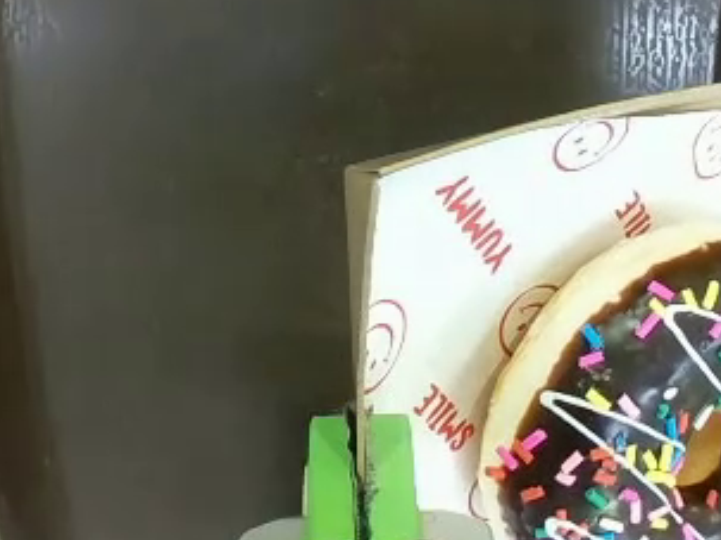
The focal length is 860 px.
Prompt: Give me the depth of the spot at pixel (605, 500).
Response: Approximately 16.1 centimetres

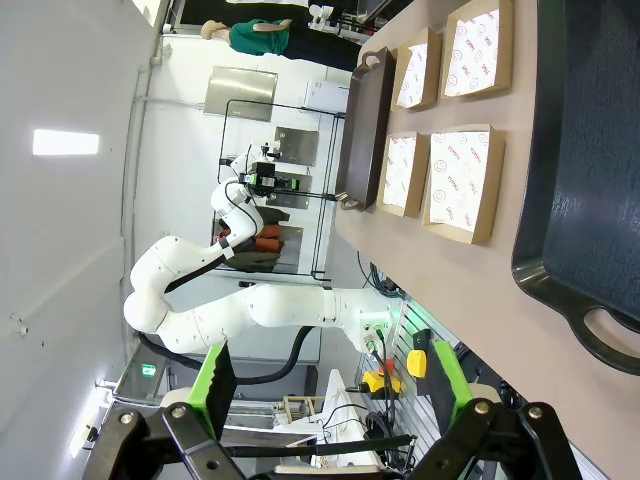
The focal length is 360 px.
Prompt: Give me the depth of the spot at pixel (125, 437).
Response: Approximately 7.3 centimetres

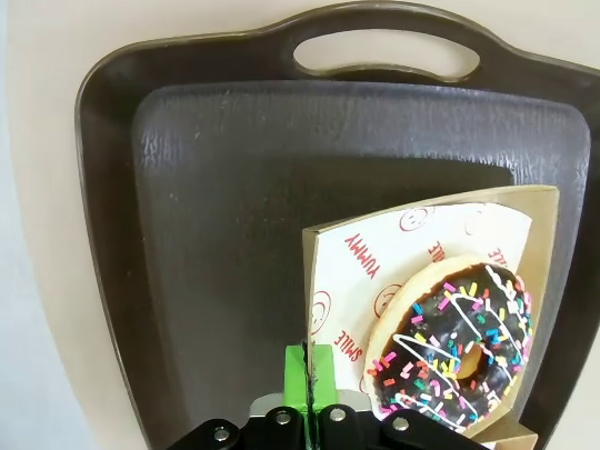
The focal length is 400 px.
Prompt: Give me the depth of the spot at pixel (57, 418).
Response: Approximately 26.6 centimetres

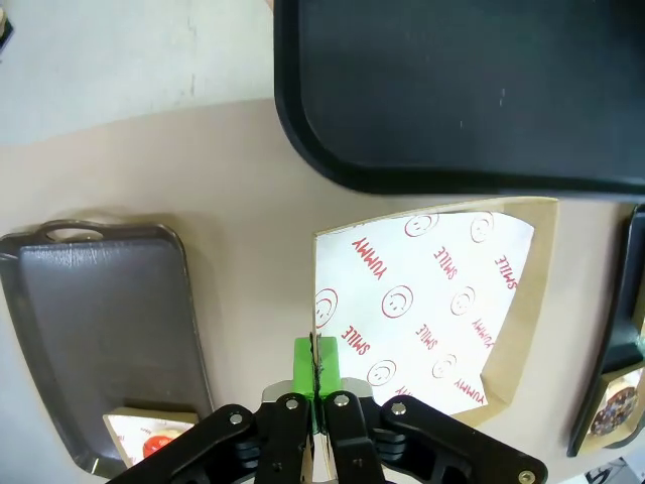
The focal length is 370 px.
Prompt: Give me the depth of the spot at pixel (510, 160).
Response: Approximately 31.9 centimetres

